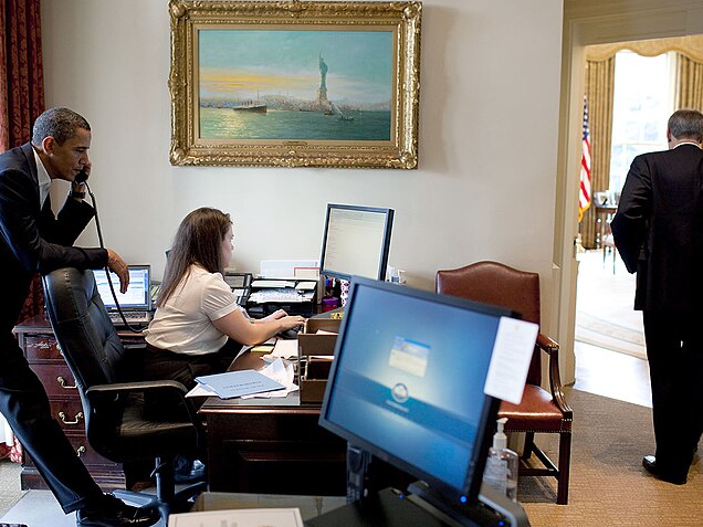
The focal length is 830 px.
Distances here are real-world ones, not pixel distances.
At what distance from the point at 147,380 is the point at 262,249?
4.35ft

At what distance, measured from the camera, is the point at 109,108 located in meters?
4.20

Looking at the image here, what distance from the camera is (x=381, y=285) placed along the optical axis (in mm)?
1736

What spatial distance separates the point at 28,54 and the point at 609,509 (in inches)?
134

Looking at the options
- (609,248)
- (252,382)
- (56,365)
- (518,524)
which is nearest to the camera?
(518,524)

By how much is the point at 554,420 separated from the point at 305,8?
7.46 feet

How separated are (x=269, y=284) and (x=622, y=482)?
1.91 metres

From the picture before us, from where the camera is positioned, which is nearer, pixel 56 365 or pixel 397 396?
pixel 397 396

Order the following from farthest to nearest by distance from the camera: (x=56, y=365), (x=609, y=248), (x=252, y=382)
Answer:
(x=609, y=248), (x=56, y=365), (x=252, y=382)

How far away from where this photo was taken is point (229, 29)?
410cm

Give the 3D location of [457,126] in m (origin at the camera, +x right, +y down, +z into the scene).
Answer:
(0.53, -0.68, 4.13)

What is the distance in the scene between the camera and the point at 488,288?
160 inches

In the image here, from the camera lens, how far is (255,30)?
4.10 metres

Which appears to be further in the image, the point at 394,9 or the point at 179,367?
the point at 394,9

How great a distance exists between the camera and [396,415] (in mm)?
1662

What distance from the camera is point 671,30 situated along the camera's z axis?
15.4 ft

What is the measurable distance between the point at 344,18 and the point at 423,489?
115 inches

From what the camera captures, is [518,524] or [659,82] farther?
[659,82]

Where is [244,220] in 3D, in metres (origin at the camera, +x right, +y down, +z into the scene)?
(-0.55, -0.22, 4.26)

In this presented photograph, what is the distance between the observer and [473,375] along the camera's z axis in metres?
1.51

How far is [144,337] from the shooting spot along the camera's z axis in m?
3.62

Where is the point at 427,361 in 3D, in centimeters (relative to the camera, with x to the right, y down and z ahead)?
(15, 19, 160)

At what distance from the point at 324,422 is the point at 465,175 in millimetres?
2535
